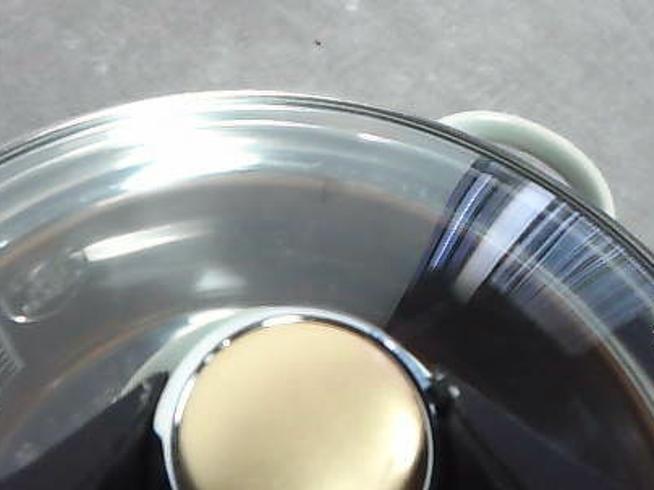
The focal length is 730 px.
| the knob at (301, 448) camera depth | 0.109 m |
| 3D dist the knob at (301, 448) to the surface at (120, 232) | 0.104 m |
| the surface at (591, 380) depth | 0.188 m |
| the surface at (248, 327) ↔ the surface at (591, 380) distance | 0.107 m |
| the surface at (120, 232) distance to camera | 0.194 m |
